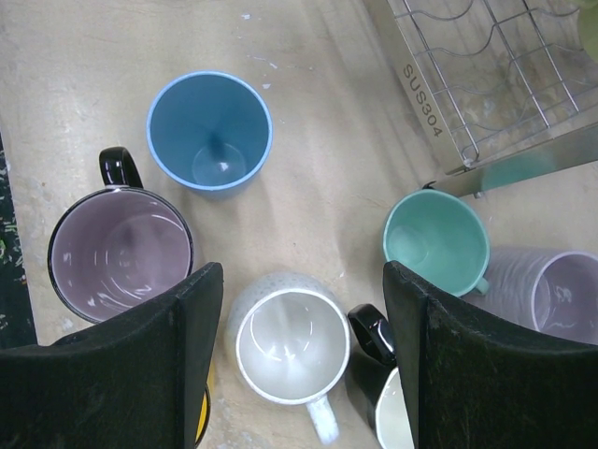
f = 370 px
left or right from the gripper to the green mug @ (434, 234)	right
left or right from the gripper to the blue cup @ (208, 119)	left
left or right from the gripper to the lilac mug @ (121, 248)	left
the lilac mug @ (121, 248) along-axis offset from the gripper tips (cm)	9.0
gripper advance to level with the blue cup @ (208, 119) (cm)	17.1
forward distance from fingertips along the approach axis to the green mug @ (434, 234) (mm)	131
